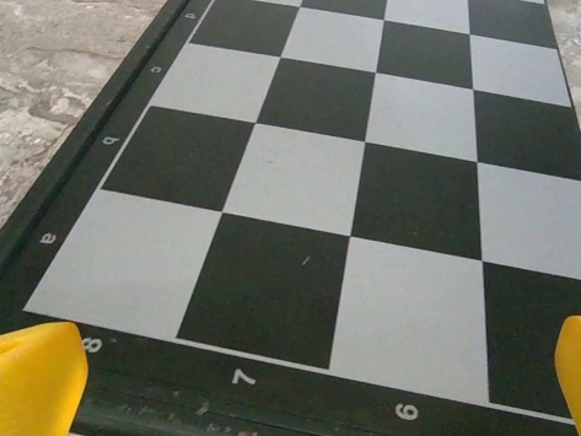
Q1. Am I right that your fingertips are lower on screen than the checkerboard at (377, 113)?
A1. Yes

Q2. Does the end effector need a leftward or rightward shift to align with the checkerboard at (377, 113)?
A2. Right

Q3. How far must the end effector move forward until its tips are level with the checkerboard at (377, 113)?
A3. 0.102 m

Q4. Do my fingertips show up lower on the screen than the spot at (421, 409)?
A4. No

